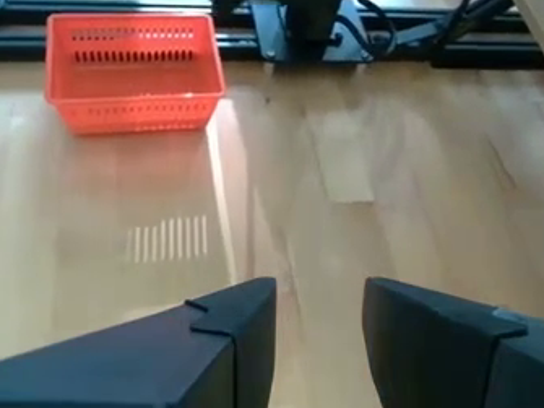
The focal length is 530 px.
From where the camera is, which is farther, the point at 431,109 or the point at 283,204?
the point at 431,109

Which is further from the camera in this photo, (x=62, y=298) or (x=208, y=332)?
(x=62, y=298)

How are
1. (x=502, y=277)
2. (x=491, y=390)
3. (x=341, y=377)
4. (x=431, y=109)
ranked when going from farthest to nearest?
(x=431, y=109) → (x=502, y=277) → (x=341, y=377) → (x=491, y=390)

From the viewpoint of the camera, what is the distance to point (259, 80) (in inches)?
23.31

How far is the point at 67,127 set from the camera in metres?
0.491

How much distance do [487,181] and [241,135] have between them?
265 mm

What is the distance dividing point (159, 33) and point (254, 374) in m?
0.519

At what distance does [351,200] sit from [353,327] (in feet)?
0.429

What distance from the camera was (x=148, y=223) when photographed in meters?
0.467

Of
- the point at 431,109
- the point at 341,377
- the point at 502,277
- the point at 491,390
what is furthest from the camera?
the point at 431,109

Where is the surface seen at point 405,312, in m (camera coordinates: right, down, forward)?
(0.022, 0.018, 0.086)

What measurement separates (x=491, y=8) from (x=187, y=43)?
33.4 cm

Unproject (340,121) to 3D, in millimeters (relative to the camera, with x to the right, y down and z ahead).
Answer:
(74, -90, 574)

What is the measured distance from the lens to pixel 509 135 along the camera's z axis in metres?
0.603

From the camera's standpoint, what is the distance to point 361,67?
63.2 centimetres

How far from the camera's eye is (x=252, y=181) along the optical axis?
1.674ft

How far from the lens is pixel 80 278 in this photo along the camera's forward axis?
1.404 ft

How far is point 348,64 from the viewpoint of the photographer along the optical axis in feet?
2.066

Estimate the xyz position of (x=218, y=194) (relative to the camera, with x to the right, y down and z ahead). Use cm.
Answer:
(-5.1, -0.9, 49.6)

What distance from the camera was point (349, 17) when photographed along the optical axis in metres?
0.615

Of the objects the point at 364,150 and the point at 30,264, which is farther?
the point at 364,150

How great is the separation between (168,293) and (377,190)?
0.754 feet

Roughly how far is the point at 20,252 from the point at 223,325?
16.29 inches
